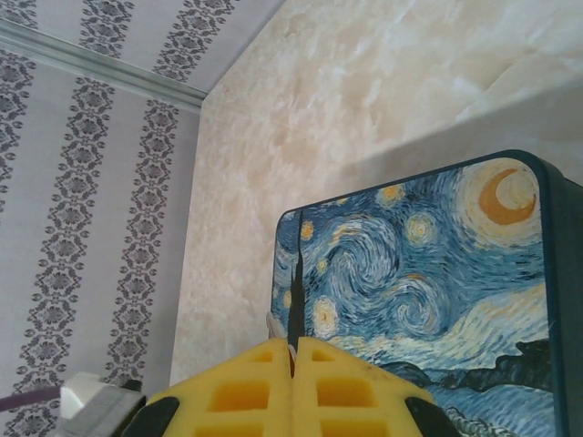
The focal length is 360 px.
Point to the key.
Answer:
(275, 327)

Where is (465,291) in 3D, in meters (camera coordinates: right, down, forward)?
(0.065, 0.026, 0.133)

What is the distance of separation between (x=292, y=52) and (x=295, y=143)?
130 mm

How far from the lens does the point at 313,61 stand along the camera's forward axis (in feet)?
1.311

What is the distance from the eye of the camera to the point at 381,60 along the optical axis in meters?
0.306

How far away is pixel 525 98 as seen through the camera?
19.9cm

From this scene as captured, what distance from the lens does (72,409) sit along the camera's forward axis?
0.585 ft

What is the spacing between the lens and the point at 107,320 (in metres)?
0.670

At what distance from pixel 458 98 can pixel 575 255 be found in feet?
0.494

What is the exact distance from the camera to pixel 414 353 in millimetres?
147

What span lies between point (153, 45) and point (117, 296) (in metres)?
0.479

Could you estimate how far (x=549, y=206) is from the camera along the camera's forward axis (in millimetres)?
115

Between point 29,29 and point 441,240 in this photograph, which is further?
point 29,29

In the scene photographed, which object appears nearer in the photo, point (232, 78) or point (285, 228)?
point (285, 228)

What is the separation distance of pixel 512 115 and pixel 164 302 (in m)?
0.688

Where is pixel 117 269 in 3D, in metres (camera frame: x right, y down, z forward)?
(-0.336, 0.092, 0.690)

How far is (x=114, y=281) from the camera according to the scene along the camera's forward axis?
68.5 centimetres

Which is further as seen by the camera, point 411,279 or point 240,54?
point 240,54
